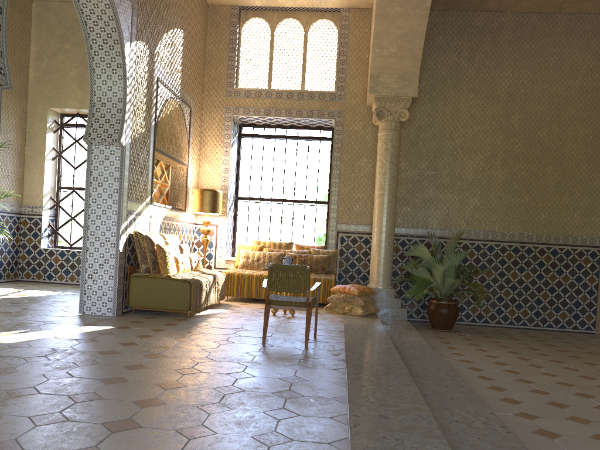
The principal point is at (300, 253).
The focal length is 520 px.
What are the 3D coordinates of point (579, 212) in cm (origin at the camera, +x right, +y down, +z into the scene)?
(734, -108, 1361)

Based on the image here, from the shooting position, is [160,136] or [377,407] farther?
[160,136]

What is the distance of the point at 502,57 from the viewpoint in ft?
45.0

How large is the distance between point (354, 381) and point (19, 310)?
6.87 metres

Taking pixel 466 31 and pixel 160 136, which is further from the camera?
pixel 466 31

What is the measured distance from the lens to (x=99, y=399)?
4718 mm

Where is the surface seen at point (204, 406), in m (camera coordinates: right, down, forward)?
(-0.86, 1.38, 4.68)

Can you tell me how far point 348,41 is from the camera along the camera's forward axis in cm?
1403

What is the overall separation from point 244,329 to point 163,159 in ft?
16.9

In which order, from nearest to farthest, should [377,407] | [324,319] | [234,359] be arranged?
[377,407]
[234,359]
[324,319]

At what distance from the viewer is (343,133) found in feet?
46.2

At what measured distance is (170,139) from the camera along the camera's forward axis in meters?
11.9

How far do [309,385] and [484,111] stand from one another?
10836mm

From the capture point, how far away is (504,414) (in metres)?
6.19

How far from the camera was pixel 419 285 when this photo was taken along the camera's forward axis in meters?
11.8

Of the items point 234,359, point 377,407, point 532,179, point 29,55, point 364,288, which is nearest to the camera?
point 377,407

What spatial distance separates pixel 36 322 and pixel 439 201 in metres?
10.0

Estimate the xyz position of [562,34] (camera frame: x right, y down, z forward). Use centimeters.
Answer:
(688, -576, 1361)

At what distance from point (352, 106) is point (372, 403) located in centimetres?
1051

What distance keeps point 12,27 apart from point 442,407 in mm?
14590

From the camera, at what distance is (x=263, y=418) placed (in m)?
4.45

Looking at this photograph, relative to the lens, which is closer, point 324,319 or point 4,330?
point 4,330

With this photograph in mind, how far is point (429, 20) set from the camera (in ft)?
45.5
